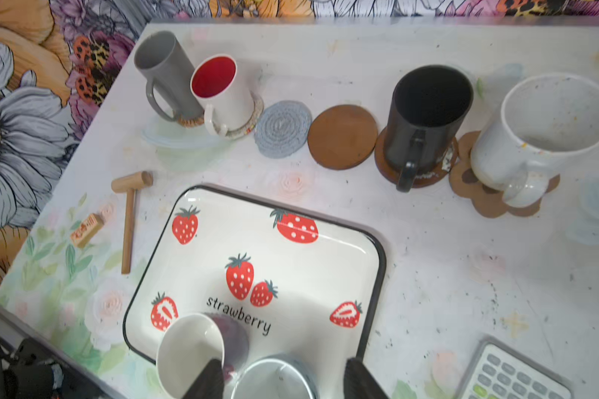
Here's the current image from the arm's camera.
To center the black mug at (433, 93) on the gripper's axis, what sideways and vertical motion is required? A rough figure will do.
191 mm to the right, 88 mm up.
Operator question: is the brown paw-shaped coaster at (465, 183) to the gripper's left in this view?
No.
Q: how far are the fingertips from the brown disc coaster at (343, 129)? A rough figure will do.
383 mm.
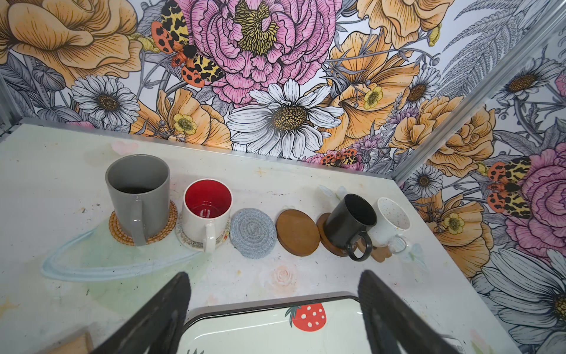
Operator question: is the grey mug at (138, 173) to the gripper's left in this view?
Yes.
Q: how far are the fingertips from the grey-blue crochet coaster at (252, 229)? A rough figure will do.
348 mm.
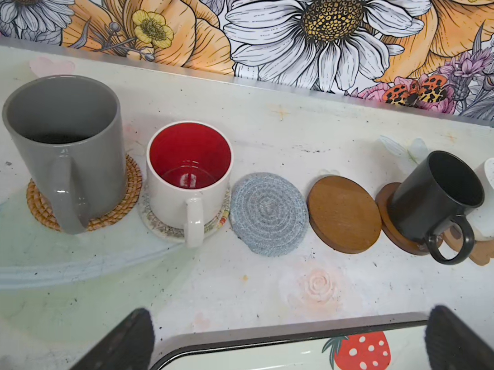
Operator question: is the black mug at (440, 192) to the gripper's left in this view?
No.
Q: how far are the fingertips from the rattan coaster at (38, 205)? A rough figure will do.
337 mm.
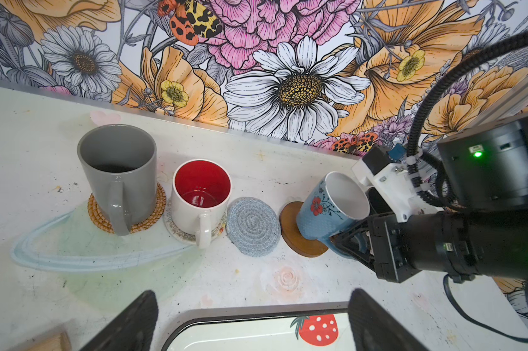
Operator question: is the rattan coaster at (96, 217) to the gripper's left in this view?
Yes.
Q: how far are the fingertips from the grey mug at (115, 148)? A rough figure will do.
282 mm.
